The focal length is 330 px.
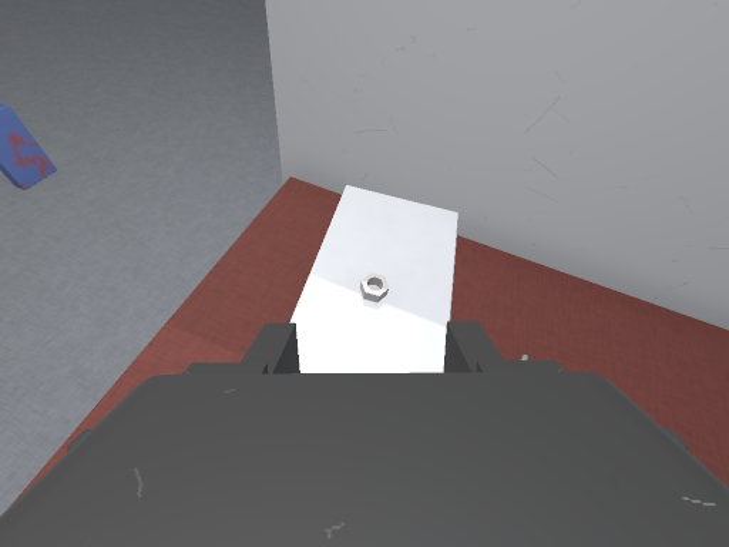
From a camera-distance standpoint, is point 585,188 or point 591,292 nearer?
point 585,188

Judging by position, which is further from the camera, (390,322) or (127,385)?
(127,385)

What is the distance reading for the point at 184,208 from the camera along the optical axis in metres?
1.49

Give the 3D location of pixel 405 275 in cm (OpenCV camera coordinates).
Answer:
(2.8, 0.1, 22.7)

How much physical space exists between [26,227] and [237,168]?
2.843 feet

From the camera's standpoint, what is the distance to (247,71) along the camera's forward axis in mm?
2283

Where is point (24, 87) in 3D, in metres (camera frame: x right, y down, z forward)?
(-1.919, -1.050, 1.870)

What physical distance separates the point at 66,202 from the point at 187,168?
508 millimetres

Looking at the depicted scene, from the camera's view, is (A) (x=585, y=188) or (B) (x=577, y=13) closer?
(B) (x=577, y=13)

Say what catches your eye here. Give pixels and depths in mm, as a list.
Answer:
- box (407, 304): 214 mm
- nut (376, 282): 217 mm

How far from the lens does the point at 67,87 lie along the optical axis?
1920mm

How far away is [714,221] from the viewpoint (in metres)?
0.27

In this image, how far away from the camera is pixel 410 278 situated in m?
0.23

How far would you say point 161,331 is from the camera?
0.27 m

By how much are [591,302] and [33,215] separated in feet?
6.29

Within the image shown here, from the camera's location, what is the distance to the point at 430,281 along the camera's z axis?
0.745ft

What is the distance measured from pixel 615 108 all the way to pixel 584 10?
0.07 metres

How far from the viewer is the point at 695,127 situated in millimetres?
227
